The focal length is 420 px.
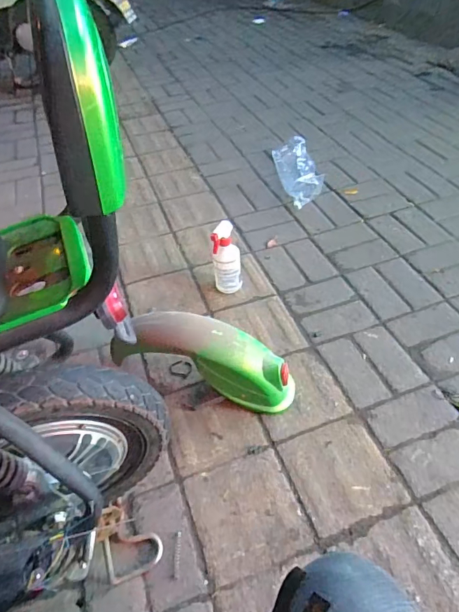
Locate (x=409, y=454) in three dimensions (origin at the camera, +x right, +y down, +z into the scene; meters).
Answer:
(0.363, 0.298, 0.844)

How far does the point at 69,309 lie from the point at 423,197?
4.714ft

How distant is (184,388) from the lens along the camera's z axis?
97.1 cm

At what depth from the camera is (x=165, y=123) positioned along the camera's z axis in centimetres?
203.0

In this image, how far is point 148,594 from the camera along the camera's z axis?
69.2 centimetres

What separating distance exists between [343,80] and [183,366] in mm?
2087

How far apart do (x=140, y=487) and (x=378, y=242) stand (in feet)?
3.21

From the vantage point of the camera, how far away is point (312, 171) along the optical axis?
5.083 ft

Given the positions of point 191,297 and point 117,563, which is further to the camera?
point 191,297

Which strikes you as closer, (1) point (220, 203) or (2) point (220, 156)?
(1) point (220, 203)

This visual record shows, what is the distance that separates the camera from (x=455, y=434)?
2.830ft

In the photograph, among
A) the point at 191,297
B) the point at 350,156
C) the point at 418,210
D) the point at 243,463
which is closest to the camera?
the point at 243,463

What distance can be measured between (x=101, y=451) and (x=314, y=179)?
4.003 ft

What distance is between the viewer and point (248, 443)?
870mm

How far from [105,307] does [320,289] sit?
2.849 feet

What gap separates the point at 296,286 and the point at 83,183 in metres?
0.96

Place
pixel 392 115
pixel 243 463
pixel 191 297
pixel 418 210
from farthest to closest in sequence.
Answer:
pixel 392 115 > pixel 418 210 > pixel 191 297 > pixel 243 463

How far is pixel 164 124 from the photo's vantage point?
202.1 cm

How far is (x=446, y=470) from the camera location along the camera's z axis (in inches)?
31.98

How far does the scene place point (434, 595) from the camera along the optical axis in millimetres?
675

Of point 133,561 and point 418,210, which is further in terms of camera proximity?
point 418,210

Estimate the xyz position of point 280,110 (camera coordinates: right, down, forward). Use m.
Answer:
(0.256, -0.972, 2.086)

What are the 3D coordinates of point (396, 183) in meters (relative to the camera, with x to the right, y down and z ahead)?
(0.618, -0.455, 1.554)
